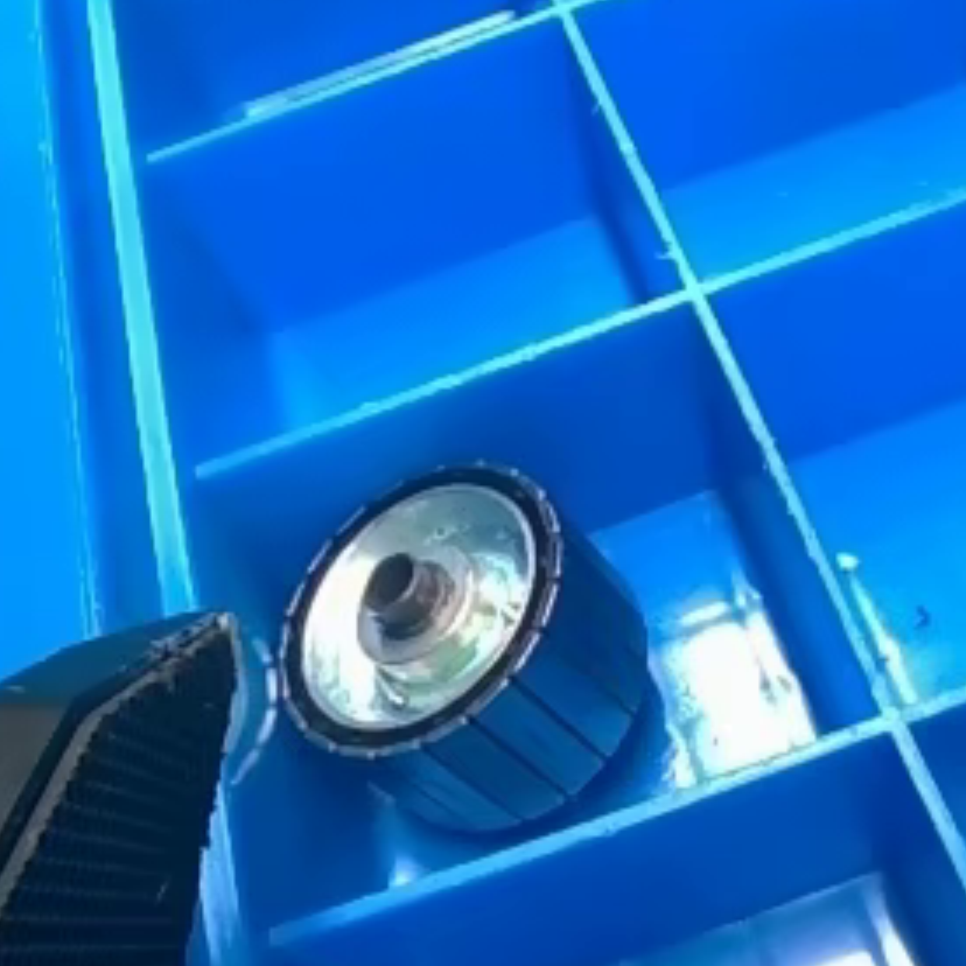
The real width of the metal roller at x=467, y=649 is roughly 3.7 cm.
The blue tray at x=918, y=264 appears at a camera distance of 14.6 cm.
